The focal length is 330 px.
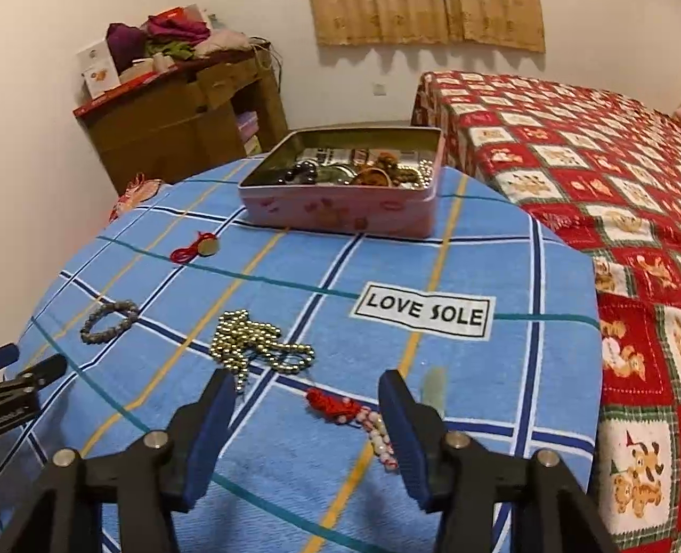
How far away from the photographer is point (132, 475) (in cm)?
5.3

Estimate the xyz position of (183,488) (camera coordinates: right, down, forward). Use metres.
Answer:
(-0.034, 0.048, 0.056)

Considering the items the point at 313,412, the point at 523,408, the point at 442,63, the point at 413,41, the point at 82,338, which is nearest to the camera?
the point at 523,408

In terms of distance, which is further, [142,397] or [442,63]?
[442,63]

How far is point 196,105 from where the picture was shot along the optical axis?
3.331ft

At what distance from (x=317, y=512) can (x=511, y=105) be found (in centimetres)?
86.9

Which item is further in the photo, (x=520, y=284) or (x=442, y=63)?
(x=442, y=63)

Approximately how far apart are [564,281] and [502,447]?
12.6 centimetres

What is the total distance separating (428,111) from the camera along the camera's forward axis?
3.552 ft

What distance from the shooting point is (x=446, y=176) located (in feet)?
1.173

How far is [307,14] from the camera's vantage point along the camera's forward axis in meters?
1.593

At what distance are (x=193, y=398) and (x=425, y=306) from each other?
0.172 m

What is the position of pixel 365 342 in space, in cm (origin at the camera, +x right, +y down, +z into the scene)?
(1.7, 4.3, 21.1)

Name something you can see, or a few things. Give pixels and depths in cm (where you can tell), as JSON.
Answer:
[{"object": "pink tin box", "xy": [339, 207], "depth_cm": 29.2}, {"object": "round blue plaid table", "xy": [259, 463], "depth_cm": 15.3}, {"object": "red patchwork cover", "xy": [632, 186]}]

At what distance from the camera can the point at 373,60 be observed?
1.803m

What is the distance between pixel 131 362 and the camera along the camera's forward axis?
0.219 metres

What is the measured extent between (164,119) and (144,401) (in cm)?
122.1

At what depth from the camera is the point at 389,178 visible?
320 mm
